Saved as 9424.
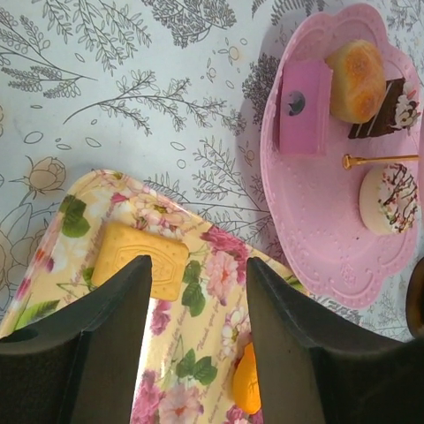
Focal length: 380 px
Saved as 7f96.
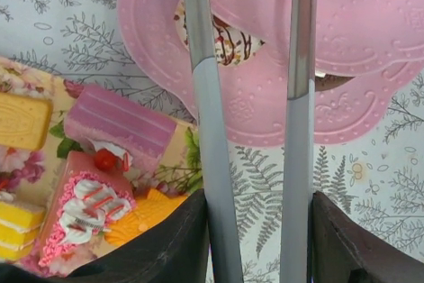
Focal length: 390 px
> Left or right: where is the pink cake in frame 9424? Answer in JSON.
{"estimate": "right"}
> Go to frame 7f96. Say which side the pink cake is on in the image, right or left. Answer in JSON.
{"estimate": "left"}
